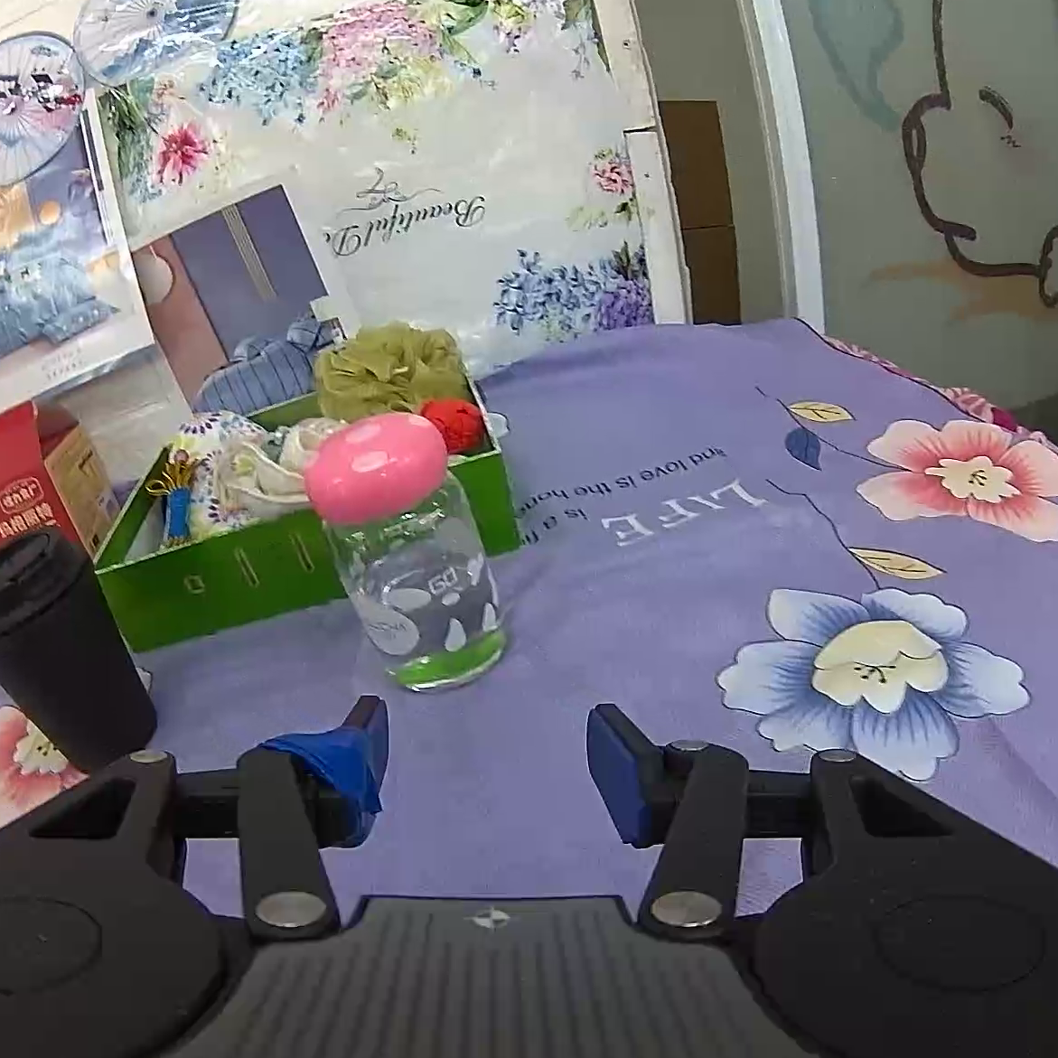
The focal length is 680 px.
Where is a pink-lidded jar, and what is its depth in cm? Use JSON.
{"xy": [404, 536], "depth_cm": 28.6}
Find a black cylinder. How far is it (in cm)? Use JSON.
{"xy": [32, 609], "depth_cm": 26.1}
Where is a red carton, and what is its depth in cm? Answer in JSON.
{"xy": [23, 471], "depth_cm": 47.1}
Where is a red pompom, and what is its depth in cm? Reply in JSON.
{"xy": [464, 414], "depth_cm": 42.0}
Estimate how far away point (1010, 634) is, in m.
0.244
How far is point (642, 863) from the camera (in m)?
0.208
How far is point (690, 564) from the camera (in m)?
0.359
